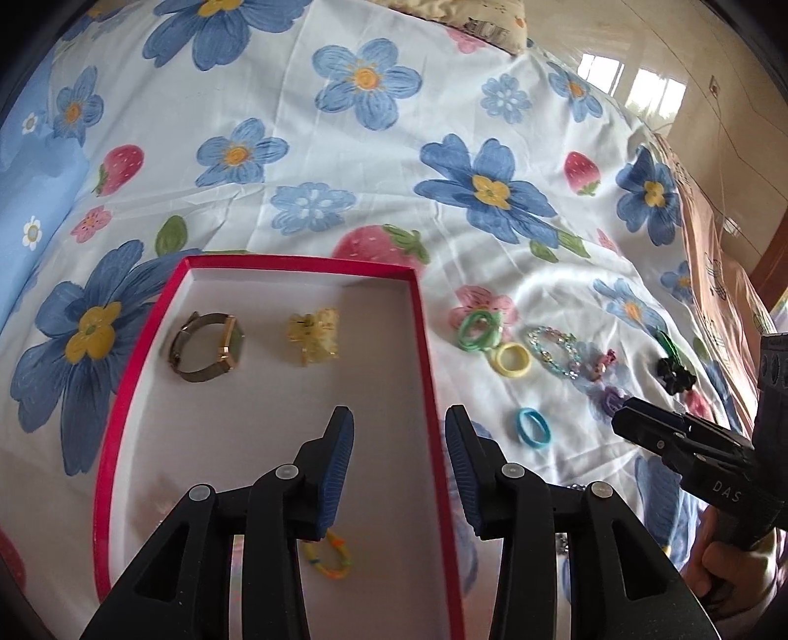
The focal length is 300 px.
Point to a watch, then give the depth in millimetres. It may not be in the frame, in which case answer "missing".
(x=210, y=347), 199 millimeters
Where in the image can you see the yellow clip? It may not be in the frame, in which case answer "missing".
(x=315, y=337)
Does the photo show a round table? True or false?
false
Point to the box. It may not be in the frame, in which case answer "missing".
(x=148, y=374)
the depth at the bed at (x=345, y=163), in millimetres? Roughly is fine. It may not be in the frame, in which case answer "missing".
414
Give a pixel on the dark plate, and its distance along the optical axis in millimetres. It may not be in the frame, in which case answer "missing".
missing
